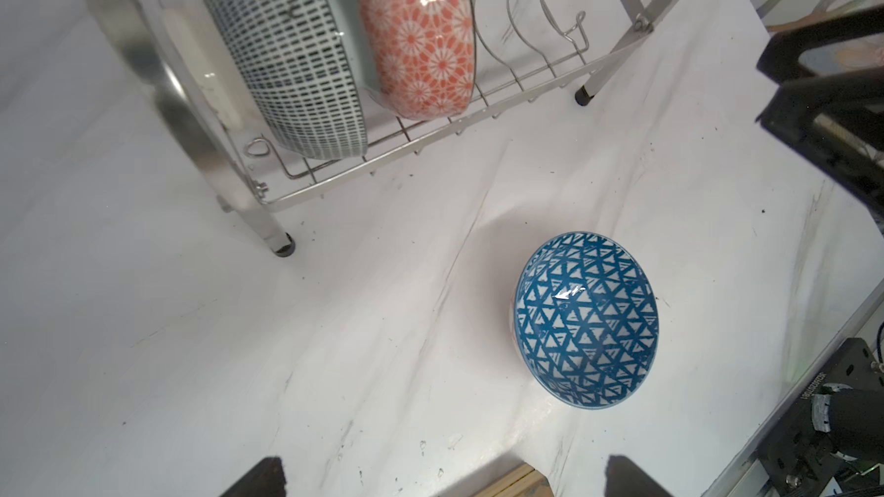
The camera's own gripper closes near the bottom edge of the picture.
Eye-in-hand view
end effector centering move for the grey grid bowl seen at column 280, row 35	60mm left; 111mm up.
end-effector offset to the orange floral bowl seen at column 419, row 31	10mm left; 117mm up; 118mm forward.
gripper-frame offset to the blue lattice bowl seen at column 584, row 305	121mm right; 52mm down; 185mm forward.
